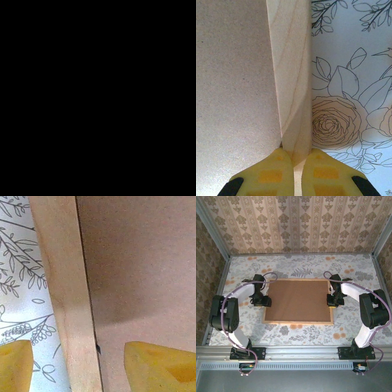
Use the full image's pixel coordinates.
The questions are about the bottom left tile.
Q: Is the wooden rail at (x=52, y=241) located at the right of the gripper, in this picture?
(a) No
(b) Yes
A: (a) No
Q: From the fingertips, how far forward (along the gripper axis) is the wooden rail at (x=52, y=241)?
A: 0.7 cm.
